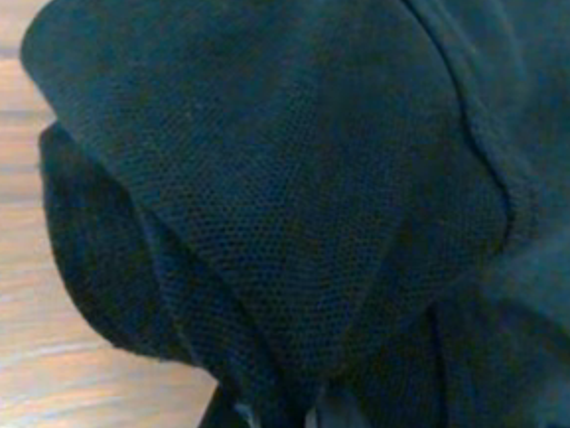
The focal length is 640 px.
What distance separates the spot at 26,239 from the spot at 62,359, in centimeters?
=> My estimate is 4 centimeters.
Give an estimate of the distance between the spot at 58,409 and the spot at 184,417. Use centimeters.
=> About 4 centimeters apart.
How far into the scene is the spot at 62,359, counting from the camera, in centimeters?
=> Its depth is about 20 centimeters.
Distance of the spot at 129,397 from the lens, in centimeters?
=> 20 centimeters or so.
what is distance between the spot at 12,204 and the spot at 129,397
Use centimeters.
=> 7 centimeters or so.
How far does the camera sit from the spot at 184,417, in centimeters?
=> It's about 20 centimeters away.
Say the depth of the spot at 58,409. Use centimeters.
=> Depth: 19 centimeters.
